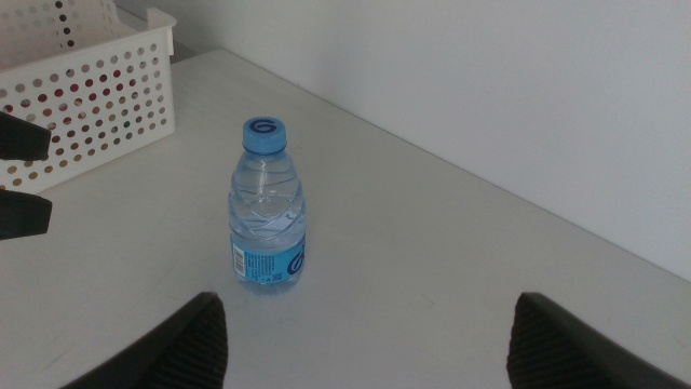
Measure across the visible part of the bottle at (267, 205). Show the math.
True size ≈ 5.9 cm
Opposite edges: (229, 205), (305, 205)
Size in pixels = 305 - 229 = 76 px
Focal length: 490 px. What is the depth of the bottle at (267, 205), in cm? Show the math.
Depth = focal length · true size / size in pixels = 490 · 5.9 / 76 = 38.0 cm
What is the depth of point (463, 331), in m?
0.426
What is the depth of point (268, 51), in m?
0.745
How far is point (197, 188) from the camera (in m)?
0.546
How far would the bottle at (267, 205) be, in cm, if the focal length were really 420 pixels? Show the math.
Depth = focal length · true size / size in pixels = 420 · 5.9 / 76 = 32.6 cm
